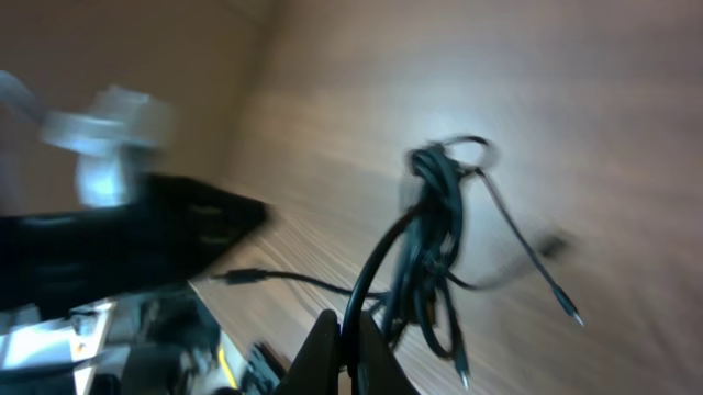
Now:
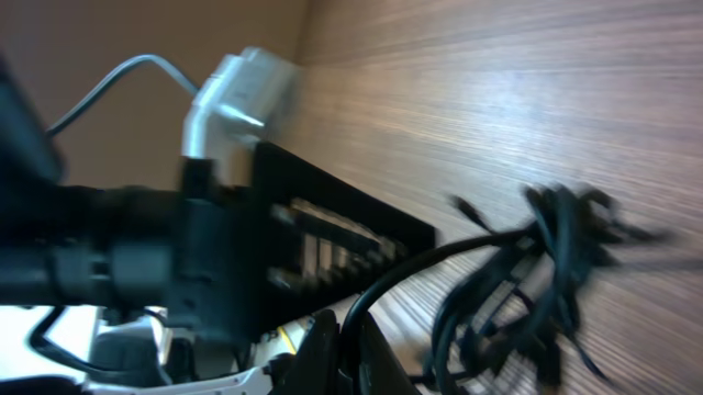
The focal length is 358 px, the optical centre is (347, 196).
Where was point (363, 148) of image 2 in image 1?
[308, 174]
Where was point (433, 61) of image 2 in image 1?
[376, 95]
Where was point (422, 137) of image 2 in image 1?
[365, 166]
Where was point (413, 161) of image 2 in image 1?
[357, 189]
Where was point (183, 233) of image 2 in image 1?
moved
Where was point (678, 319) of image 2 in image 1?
[585, 337]
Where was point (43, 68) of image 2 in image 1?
out of view
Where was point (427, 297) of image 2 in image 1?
hidden
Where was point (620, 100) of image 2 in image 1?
[536, 140]
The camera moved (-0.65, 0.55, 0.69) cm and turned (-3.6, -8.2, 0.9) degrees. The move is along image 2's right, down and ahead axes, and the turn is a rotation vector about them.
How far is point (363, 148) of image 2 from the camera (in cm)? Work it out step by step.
Same point in image 1: (308, 174)
Lens distortion: small
Corrected for the turn = (308, 174) rotated by (3.6, 8.2, -0.9) degrees = (359, 152)
Disparity in x = 359 - 363 = -4 px, too small to triangulate
Depth by eye ~ 62.5 cm
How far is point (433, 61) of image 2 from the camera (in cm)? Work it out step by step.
Same point in image 1: (376, 95)
Lens distortion: small
Corrected for the turn = (376, 95) rotated by (3.6, 8.2, -0.9) degrees = (428, 67)
Disparity in y = 67 - 61 = 6 px, too small to triangulate
Depth by eye ~ 51.6 cm
